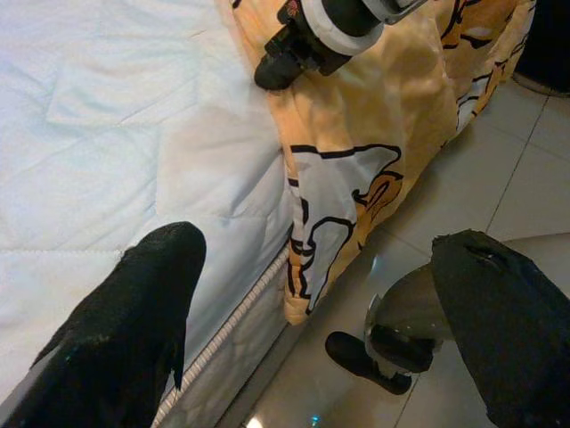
Q1. What's the z-distance of pixel 513,45 from the camera?
1. 0.776 m
2. 0.427 m
A1. 1. 0.776 m

Q2. Pixel 212,33 — depth?
1. 0.173 m
2. 0.087 m
3. 0.344 m
A2. 3. 0.344 m

Q3. Could you work out the distance between pixel 513,45 and pixel 502,54?
1. 0.015 m
2. 0.023 m
3. 0.055 m
4. 0.036 m
A3. 4. 0.036 m

Q4. From where this photo was taken, how far away is pixel 128,337?
1. 0.061 m
2. 0.041 m
A4. 1. 0.061 m

Q5. Check the photo: how much farther is pixel 227,385 than pixel 92,168?
1. 0.072 m
2. 0.130 m
3. 0.236 m
A5. 2. 0.130 m

Q6. Does pixel 502,54 fall at a range of less than 0.6 m from the camera?
1. No
2. Yes
A6. 1. No

